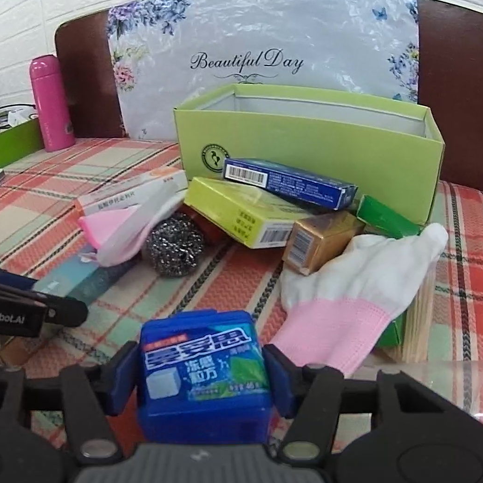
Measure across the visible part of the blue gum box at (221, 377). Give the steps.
True size: about 4.5 cm
Edge pixels: (139, 377), (267, 377)
Size in pixels = 267 - 139 = 128 px
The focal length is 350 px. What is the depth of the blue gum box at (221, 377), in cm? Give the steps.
Distance from the camera = focal length * true size / size in pixels = 350 * 4.5 / 128 = 12.3 cm
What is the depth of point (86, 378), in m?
0.09
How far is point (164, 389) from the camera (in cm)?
11.1
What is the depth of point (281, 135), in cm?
30.6
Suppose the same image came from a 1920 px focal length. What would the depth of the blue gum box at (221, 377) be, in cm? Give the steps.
Distance from the camera = focal length * true size / size in pixels = 1920 * 4.5 / 128 = 67.5 cm
